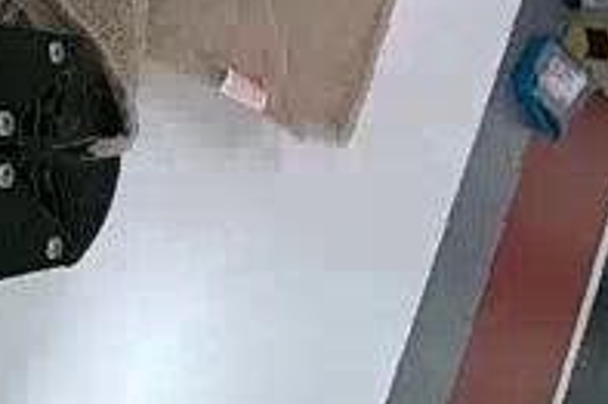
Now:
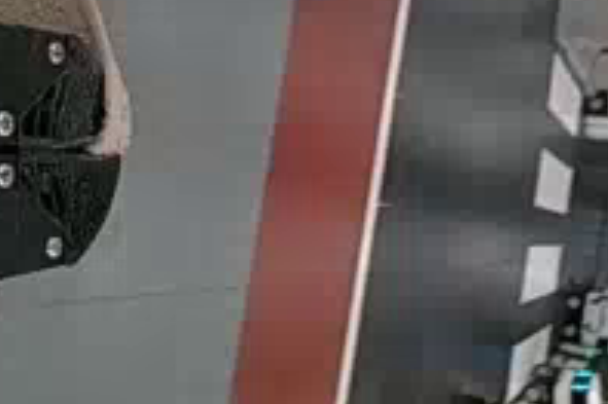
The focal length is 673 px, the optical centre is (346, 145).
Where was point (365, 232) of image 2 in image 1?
[562, 376]
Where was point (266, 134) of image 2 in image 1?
[484, 269]
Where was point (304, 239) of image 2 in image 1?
[501, 377]
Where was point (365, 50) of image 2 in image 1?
[590, 190]
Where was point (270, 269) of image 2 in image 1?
out of view
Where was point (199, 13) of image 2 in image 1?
hidden
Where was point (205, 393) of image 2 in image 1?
out of view
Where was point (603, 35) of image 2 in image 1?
out of view
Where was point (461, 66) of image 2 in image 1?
out of view
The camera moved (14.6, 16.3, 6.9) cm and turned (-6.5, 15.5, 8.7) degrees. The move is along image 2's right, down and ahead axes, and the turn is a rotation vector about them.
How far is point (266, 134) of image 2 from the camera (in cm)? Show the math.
Match in image 1: (484, 269)
Lens distortion: small
With the camera's turn undone = (484, 269) rotated by (6.5, -15.5, -8.7) degrees = (311, 182)
Shift in y = 182 - 134 = 48 px
Pixels from centre = 182 - 145 = 37 px
Depth = (focal length * move down - pixels from centre * move ahead) / shift = (673 * 16.3 - 37 * 6.9) / 48 = (10969.9 - 255.3) / 48 = 10714.6 / 48 = 223.2 cm
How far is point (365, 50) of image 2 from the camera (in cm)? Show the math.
Match in image 1: (590, 190)
Lens distortion: small
With the camera's turn undone = (590, 190) rotated by (6.5, -15.5, -8.7) degrees = (397, 91)
Shift in y = 91 - 50 = 41 px
Pixels from centre = 91 - 145 = -54 px
Depth = (focal length * move down - pixels from centre * move ahead) / shift = (673 * 16.3 - (-54) * 6.9) / 41 = (10969.9 - (-372.6)) / 41 = 11342.5 / 41 = 276.6 cm
